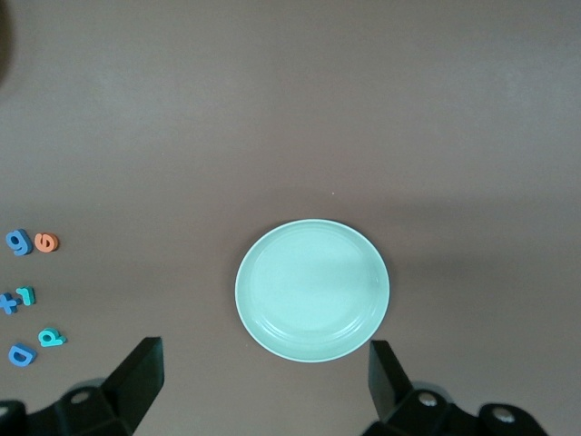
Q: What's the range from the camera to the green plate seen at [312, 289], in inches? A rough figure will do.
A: 19 inches
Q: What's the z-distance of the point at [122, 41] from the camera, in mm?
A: 411 millimeters
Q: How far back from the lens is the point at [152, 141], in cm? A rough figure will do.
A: 44 centimeters
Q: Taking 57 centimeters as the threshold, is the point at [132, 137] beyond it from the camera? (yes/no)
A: no
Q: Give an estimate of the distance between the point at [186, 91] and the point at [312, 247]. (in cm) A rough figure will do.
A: 25 centimeters
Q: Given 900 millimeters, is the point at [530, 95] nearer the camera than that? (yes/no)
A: yes
